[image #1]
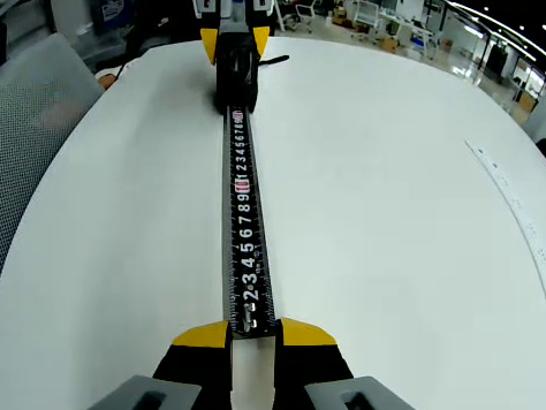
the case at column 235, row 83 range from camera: 23 cm.
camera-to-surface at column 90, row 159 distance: 20 cm.
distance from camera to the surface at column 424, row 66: 56 cm.
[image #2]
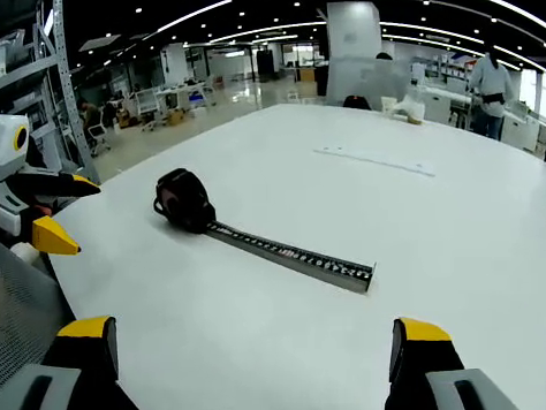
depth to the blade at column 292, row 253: 28 cm.
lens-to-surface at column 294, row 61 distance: 504 cm.
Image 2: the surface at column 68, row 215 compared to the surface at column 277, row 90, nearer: The surface at column 68, row 215.
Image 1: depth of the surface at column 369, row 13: 329 cm.
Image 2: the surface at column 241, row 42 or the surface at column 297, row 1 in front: The surface at column 297, row 1.
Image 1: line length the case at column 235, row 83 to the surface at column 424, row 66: 68 cm.
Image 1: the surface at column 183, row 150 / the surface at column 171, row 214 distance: 8 cm.
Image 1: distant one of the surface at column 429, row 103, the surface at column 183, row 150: The surface at column 429, row 103.
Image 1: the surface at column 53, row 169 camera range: 19 cm.
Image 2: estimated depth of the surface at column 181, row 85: 459 cm.
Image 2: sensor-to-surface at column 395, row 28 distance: 441 cm.
